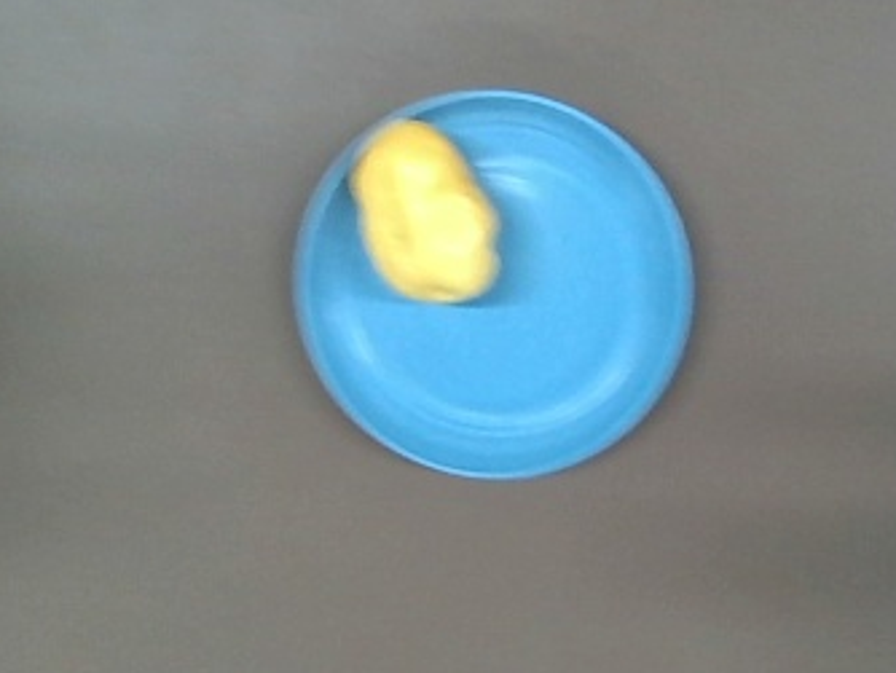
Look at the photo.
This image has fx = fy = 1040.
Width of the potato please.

6.3 centimetres.

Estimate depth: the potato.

49.0 centimetres.

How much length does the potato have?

9.2 centimetres.

